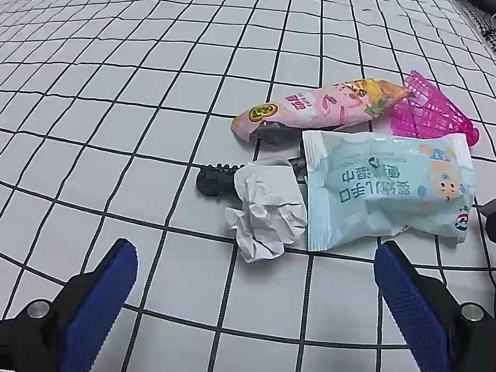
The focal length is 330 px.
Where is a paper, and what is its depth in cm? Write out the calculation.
Pixel: (272, 220)
Endpoints: (248, 163), (281, 254)
Span in the image = √((281 − 248)² + (254 − 163)²) = 97 px
Real span ≈ 4.8 cm
Depth = focal length × real span / span in the image = 330 × 4.8 / 97 = 16.3 cm
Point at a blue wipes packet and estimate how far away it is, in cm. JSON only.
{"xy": [369, 183], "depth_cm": 15.7}
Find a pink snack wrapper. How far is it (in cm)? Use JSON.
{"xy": [346, 104], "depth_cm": 21.6}
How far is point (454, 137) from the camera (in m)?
0.19
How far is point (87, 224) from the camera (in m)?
0.17
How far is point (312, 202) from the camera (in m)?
0.17
